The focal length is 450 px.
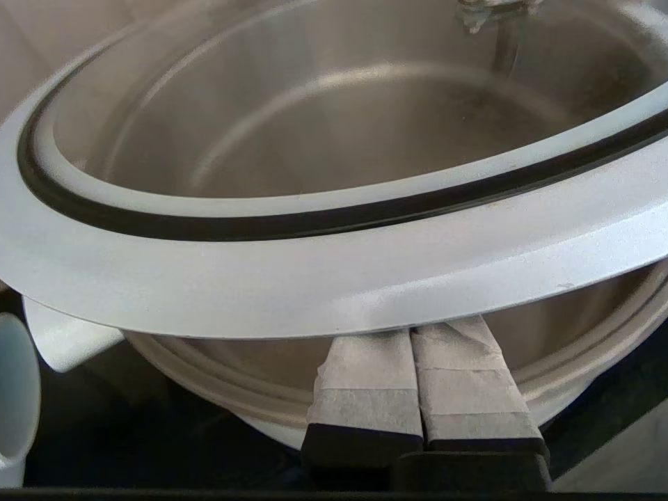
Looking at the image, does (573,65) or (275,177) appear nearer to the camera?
(573,65)

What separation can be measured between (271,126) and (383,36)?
11.3 cm

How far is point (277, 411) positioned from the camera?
150mm

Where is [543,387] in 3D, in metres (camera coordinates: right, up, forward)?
(0.071, -0.046, 0.147)

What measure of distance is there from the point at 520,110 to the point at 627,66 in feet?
0.292

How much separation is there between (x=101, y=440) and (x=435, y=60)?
0.358 meters

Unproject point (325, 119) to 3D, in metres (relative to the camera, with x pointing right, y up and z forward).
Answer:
(-0.006, 0.108, 0.374)

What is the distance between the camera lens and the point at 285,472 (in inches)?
9.82

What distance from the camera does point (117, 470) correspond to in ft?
0.882

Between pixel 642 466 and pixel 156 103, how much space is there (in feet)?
1.170

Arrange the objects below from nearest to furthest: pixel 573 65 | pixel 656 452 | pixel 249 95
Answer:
pixel 656 452, pixel 573 65, pixel 249 95

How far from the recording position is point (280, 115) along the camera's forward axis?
1.220 feet

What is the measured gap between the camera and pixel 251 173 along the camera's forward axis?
353 millimetres

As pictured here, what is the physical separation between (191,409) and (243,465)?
5.0 centimetres

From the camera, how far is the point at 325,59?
0.366 metres

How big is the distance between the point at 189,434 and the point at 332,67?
290mm

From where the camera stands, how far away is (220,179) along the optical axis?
340 millimetres

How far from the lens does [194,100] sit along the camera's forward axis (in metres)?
0.325

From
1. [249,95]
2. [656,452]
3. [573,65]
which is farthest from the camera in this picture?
[249,95]

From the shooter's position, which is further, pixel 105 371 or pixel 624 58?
pixel 105 371

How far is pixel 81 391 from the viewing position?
0.301m

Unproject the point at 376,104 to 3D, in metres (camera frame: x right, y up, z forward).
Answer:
(0.035, 0.121, 0.372)
